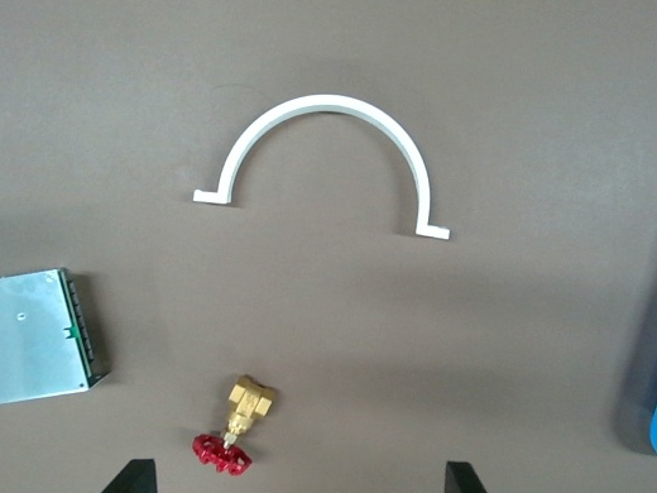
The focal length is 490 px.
- Looking through the gripper camera, what's the vertical distance between the gripper's aim line and the white curved clip @ x=311, y=104?
- up: 189 mm
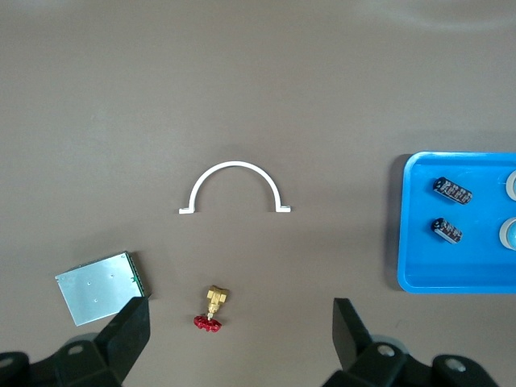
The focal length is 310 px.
- Looking through the gripper camera, what's the vertical distance between the gripper's aim line and the white curved clip @ x=280, y=209?
- up: 6 mm
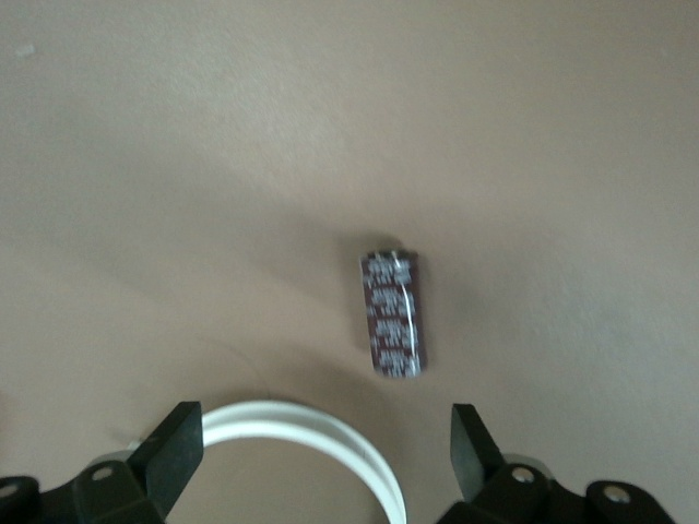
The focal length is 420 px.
- Looking through the gripper camera, what's the vertical distance between the gripper's aim line and the dark brown electrolytic capacitor @ x=389, y=272?
- up: 56 mm
